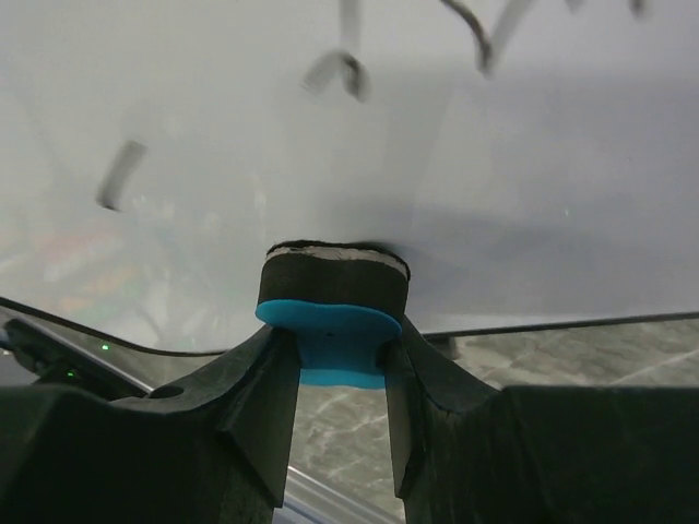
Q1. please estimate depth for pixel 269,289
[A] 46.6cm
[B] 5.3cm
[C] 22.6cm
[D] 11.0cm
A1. [D] 11.0cm

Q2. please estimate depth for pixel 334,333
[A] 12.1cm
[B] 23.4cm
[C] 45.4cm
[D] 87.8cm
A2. [A] 12.1cm

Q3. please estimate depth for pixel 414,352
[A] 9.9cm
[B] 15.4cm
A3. [A] 9.9cm

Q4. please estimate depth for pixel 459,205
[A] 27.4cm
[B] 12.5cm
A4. [B] 12.5cm

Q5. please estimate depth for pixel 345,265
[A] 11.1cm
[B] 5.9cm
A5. [A] 11.1cm

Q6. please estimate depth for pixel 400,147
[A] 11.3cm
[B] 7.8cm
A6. [A] 11.3cm

